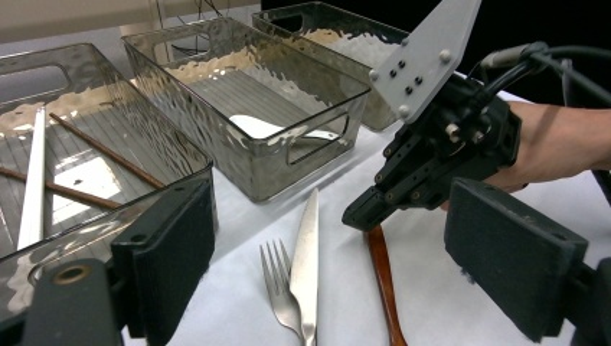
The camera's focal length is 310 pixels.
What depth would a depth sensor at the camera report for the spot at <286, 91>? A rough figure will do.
43 centimetres.
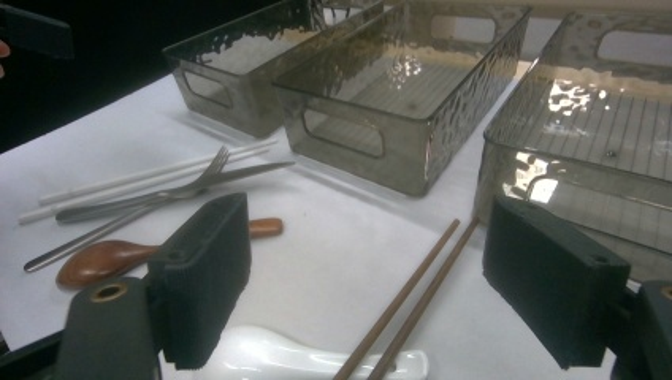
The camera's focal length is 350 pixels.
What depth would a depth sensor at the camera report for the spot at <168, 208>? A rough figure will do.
32 centimetres.
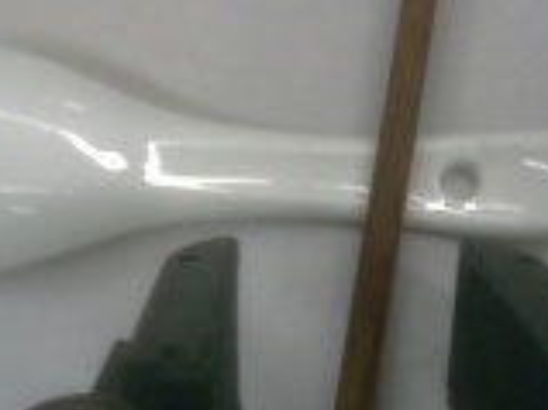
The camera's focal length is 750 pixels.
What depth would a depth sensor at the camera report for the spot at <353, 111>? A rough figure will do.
14 centimetres.
